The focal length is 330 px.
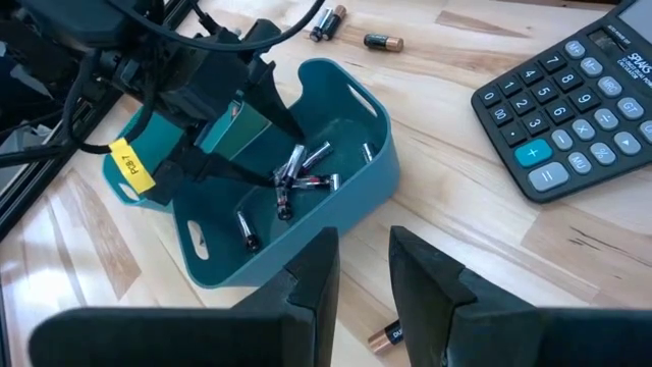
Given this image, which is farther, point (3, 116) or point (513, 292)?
point (3, 116)

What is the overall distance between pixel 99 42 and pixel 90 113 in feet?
1.893

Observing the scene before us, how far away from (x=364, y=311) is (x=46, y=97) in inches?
41.63

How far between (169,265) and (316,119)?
0.815 ft

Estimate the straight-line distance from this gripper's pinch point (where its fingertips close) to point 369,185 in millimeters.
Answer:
147

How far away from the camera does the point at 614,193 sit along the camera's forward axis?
22.6cm

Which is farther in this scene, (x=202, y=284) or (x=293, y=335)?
(x=202, y=284)

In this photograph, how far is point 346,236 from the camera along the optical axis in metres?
0.306

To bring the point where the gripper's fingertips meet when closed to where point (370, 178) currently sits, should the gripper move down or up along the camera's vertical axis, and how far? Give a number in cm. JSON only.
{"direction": "up", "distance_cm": 2.5}

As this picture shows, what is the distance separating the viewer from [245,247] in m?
0.344

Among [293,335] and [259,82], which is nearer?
[293,335]

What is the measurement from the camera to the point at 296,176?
1.141ft

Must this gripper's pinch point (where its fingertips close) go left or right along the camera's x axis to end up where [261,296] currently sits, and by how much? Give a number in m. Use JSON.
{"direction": "left", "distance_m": 0.023}

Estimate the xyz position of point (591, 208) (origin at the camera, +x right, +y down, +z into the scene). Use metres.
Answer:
(0.182, 0.015, 0.228)

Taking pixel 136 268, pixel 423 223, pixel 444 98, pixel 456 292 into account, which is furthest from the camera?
pixel 136 268

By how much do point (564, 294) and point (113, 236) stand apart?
0.537 m

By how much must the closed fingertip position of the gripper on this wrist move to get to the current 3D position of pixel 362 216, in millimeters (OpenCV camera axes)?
(18, 7, 182)

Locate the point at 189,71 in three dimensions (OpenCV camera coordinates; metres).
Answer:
(-0.092, -0.076, 0.218)

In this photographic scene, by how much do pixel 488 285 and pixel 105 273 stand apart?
0.520 m

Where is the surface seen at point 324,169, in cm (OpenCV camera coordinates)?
(-0.5, -1.8, 34.6)

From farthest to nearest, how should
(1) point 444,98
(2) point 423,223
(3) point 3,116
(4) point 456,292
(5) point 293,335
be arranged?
(3) point 3,116, (1) point 444,98, (2) point 423,223, (4) point 456,292, (5) point 293,335

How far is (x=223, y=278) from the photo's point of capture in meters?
0.287

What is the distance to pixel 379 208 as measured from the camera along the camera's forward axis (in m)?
0.303

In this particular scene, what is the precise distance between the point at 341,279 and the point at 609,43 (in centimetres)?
27.4

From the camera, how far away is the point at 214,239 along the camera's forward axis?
32.7 centimetres

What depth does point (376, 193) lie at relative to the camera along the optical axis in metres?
0.271

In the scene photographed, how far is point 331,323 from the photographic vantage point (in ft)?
0.278
